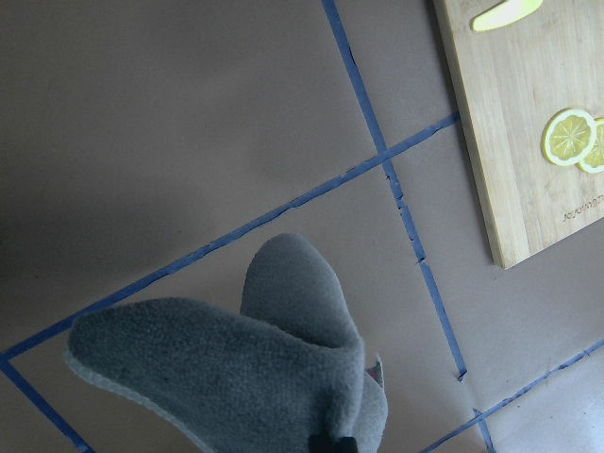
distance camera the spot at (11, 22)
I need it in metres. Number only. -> 0.310
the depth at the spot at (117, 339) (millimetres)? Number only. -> 164
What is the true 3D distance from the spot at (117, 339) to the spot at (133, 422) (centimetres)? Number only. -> 33.1
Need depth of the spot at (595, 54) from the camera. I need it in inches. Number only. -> 16.9
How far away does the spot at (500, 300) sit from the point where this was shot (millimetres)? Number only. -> 525
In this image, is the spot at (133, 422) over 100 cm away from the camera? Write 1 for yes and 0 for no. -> 0
